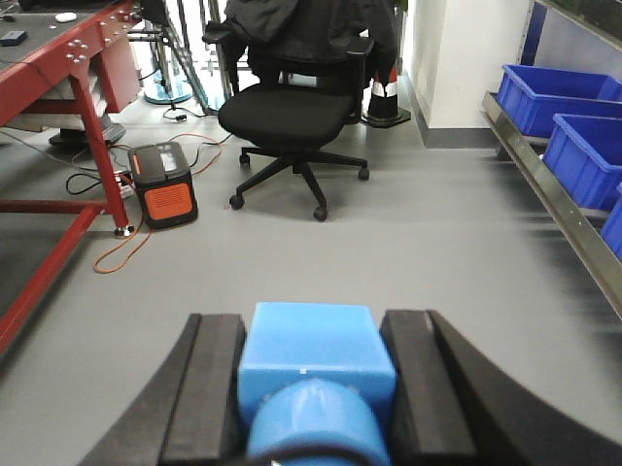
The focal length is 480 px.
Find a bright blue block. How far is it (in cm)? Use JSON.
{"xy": [316, 412], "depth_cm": 8.2}
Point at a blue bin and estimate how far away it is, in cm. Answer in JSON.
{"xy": [584, 154], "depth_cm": 142.8}
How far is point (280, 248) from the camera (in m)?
1.83
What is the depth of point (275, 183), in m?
2.20
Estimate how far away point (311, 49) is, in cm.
194.2
